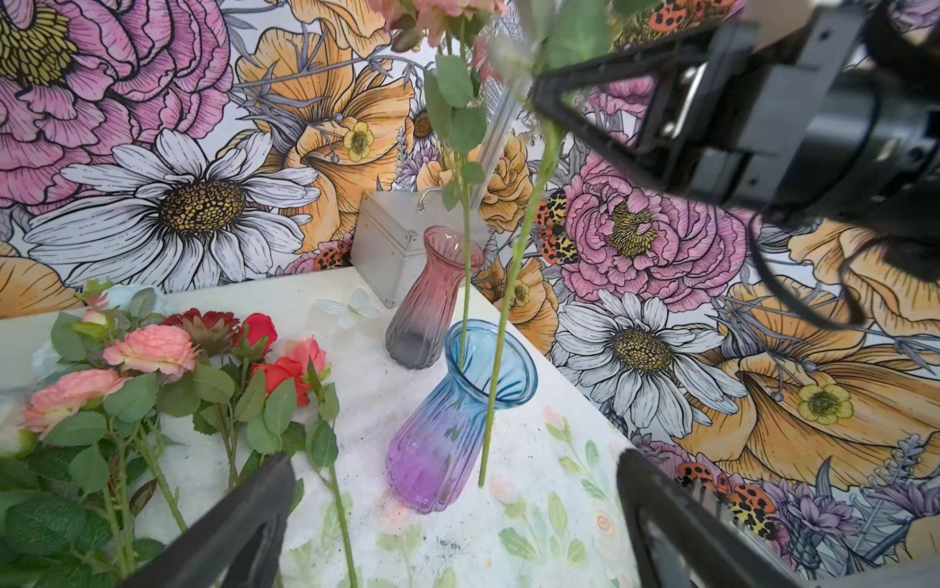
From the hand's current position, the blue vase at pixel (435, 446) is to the left.
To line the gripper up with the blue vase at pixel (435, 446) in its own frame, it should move 26 millimeters left and 222 millimeters down.
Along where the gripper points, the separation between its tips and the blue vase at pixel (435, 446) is 185 millimeters.
